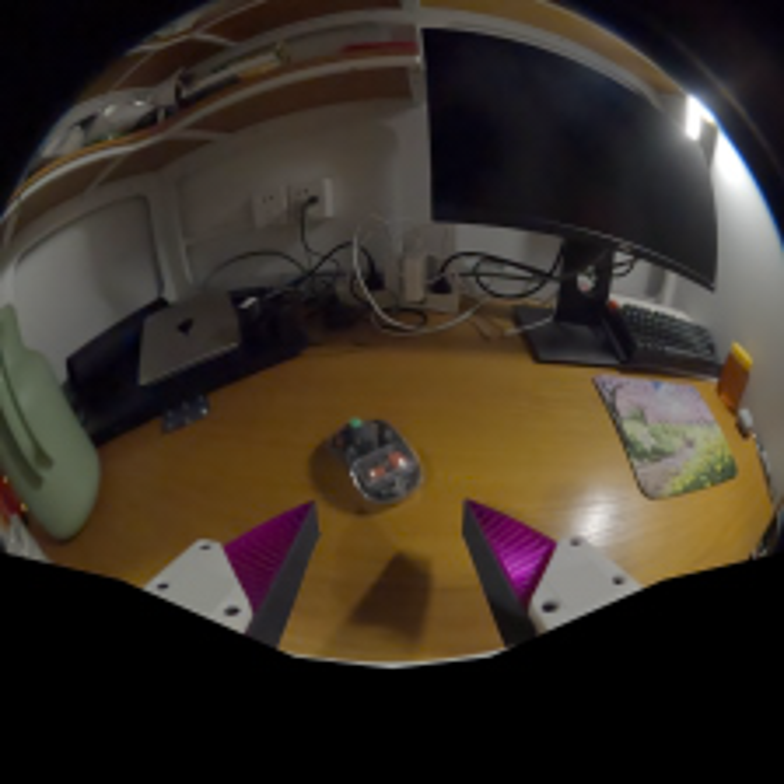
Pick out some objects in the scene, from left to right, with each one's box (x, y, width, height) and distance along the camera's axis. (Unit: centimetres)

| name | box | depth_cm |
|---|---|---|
| white wall socket | [252, 186, 35, 42] | 51.2 |
| white wall socket | [287, 178, 49, 42] | 49.1 |
| clear plastic gadget | [329, 420, 95, 84] | 24.0 |
| white power adapter | [399, 252, 28, 52] | 46.2 |

